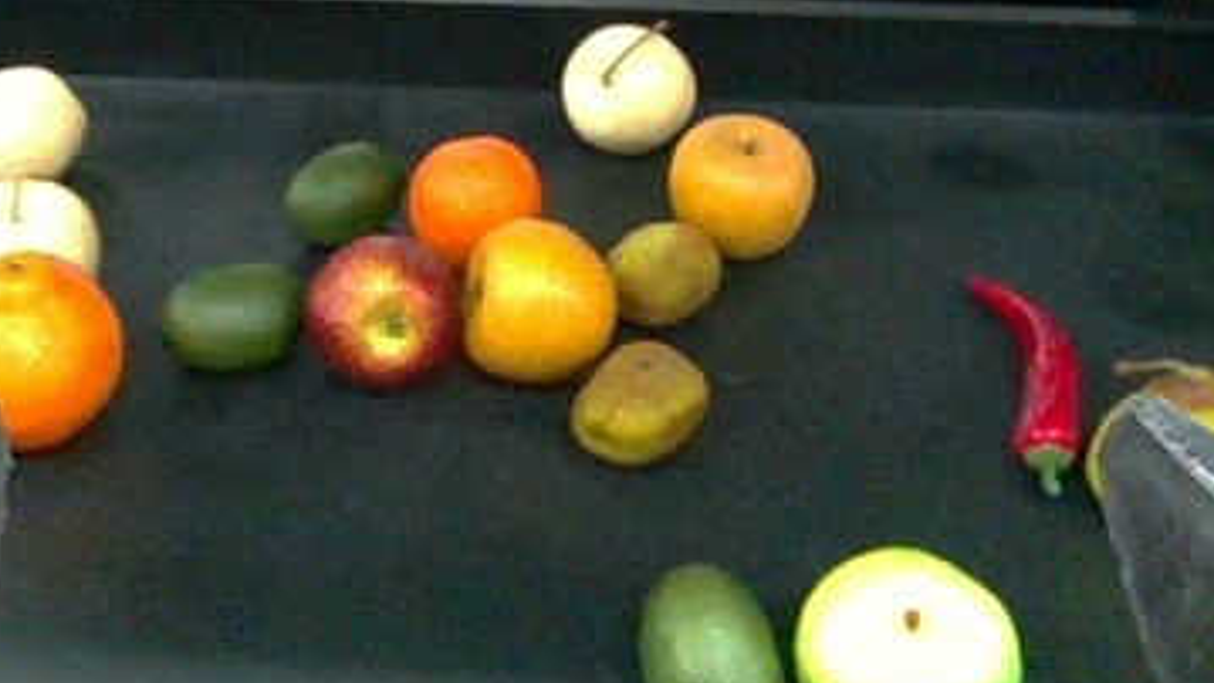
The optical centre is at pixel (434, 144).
1. xyz of the red apple relative to the camera, in cm, axes x right, y down, z forward.
(-2.5, 8.2, 69.0)
2. how far is the lemon from the camera along each axis (x right, y down, z forward)? give three numbers in cm.
(5.2, 7.9, 69.3)
